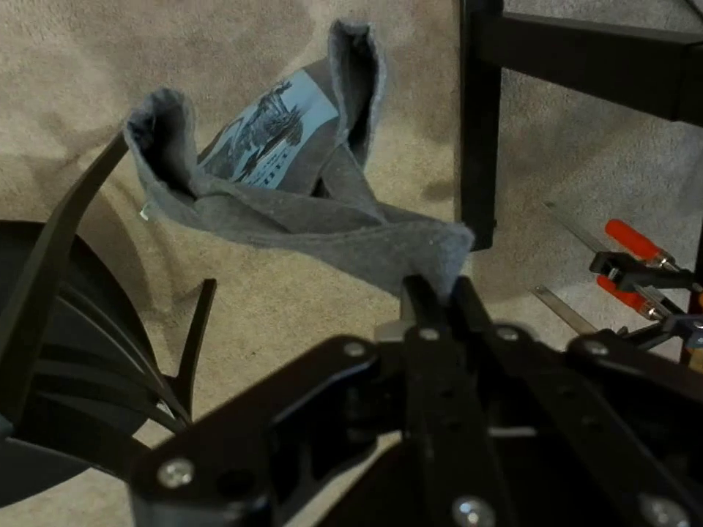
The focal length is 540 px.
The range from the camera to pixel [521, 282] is 1480 mm.
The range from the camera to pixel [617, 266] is 533 mm.
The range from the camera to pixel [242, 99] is 1096 mm.
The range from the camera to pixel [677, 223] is 1496 mm.
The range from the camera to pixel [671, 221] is 1488 mm.
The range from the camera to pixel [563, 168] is 1333 mm.
